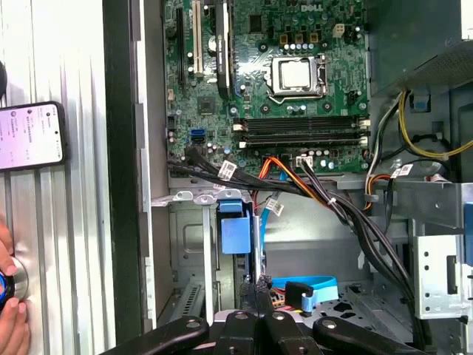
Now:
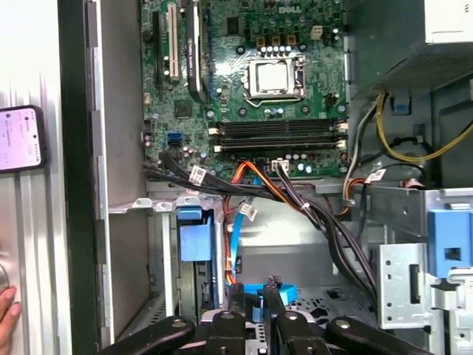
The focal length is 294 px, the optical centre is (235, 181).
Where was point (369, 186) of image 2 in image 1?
[395, 181]
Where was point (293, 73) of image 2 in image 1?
[315, 71]
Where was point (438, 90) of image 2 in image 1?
[457, 88]
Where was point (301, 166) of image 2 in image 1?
[323, 162]
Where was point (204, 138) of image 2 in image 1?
[227, 135]
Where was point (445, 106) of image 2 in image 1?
[465, 103]
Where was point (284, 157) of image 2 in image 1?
[307, 154]
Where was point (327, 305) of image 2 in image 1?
[349, 300]
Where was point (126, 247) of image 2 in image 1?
[155, 242]
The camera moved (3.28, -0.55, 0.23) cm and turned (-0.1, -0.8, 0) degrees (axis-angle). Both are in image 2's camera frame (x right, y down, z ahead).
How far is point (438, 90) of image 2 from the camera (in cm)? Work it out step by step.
Same point in image 1: (457, 88)
Lens distortion: small
Without the rotation = (457, 88) rotated by (0.1, 0.8, 0) degrees = (464, 86)
Disparity in x = 464 - 438 = 26 px
Pixels from centre = 464 - 235 = 229 px
Depth = (focal length · move right - pixels from centre · move ahead) / disparity = (294 · 3.28 - 229 · 0.23) / 26 = (964.32 - 52.67) / 26 = 911.65 / 26 = 35.1 cm
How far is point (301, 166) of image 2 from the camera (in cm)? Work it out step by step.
Same point in image 1: (323, 162)
Lens distortion: small
Without the rotation = (323, 162) rotated by (0.1, 0.8, 0) degrees = (328, 161)
Disparity in x = 328 - 301 = 27 px
Pixels from centre = 328 - 235 = 93 px
Depth = (focal length · move right - pixels from centre · move ahead) / disparity = (294 · 3.28 - 93 · 0.23) / 27 = (964.32 - 21.39) / 27 = 942.93 / 27 = 34.9 cm
